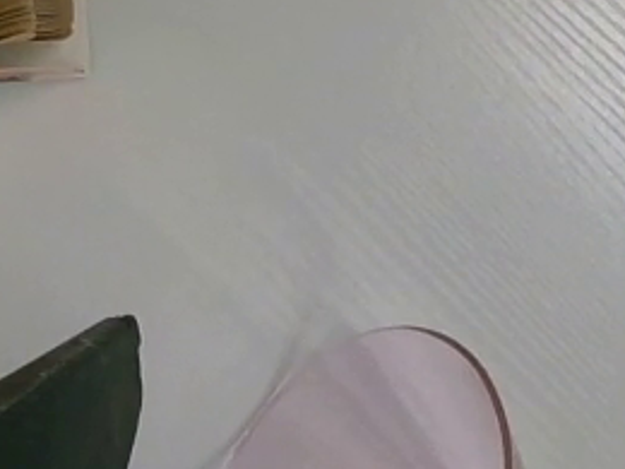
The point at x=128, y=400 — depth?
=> 145 mm.
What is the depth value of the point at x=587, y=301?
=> Close to 295 mm.
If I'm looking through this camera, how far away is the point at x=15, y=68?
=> The camera is 248 mm from the point at x=15, y=68.
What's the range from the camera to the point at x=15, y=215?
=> Maybe 284 mm.
